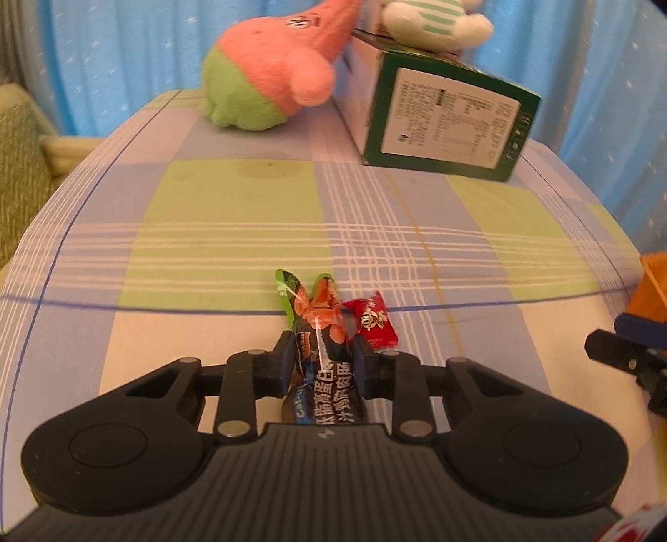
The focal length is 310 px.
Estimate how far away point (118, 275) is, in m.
0.188
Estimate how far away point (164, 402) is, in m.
0.066
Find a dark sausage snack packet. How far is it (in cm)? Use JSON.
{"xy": [323, 396], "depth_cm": 12.7}
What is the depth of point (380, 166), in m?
0.319
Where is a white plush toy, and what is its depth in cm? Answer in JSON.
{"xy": [429, 25], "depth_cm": 22.5}
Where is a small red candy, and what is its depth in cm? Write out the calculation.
Position in the image: (371, 317)
Opposite edges: (357, 329), (388, 317)
Size in pixels = sqrt((388 - 357)^2 + (329 - 317)^2) = 33 px
True size: about 1.8 cm
Distance = focal length * true size / size in pixels = 310 * 1.8 / 33 = 16.9 cm
